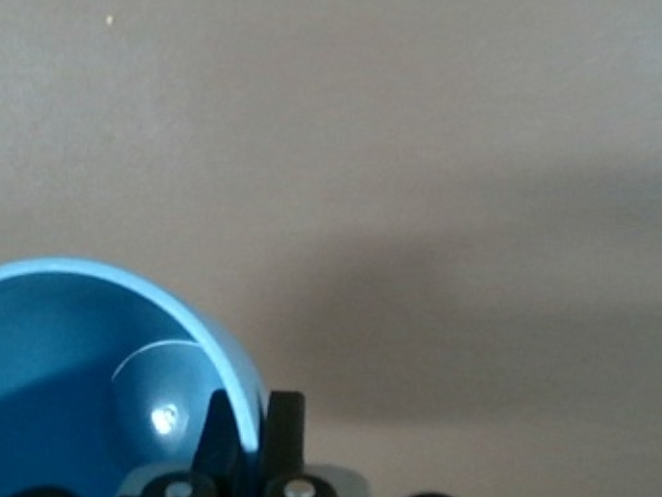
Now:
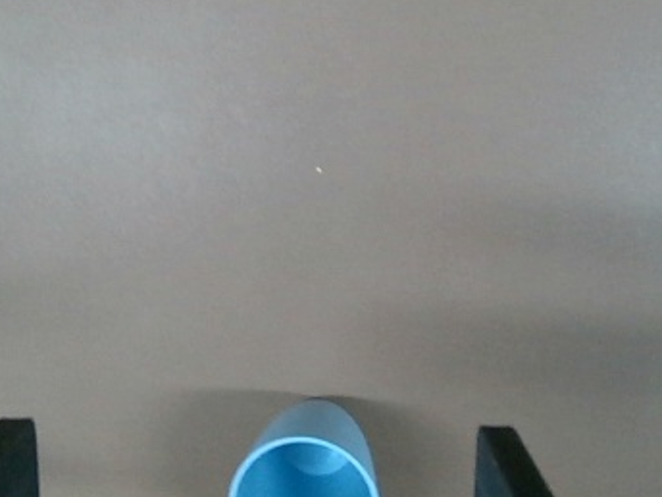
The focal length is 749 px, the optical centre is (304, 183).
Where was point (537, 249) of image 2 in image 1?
[443, 100]
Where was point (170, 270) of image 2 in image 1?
out of view
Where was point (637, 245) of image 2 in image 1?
[590, 79]
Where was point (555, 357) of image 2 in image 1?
[484, 257]
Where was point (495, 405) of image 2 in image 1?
[404, 337]
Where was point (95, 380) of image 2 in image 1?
out of view
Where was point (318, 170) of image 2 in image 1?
[108, 17]
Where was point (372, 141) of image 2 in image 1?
out of view
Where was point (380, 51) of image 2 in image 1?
out of view
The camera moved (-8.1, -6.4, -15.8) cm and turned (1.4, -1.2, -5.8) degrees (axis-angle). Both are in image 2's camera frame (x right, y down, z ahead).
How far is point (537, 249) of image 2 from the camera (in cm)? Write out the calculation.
Match in image 1: (443, 100)
Lens distortion: small
With the camera's turn undone = (443, 100) rotated by (-1.4, 1.2, 5.8) degrees = (466, 133)
Shift in y = 133 - 249 = -116 px
Pixels from centre = 133 - 183 = -50 px
Depth = (focal length * move down - pixels from centre * move ahead) / shift = (749 * (-6.4) - (-50) * (-15.8)) / (-116) = (-4793.6 - 790) / (-116) = -5583.6 / (-116) = 48.1 cm
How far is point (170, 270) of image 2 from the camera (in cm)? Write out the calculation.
Match in image 1: out of view, so can't triangulate
Estimated depth: about 49.5 cm
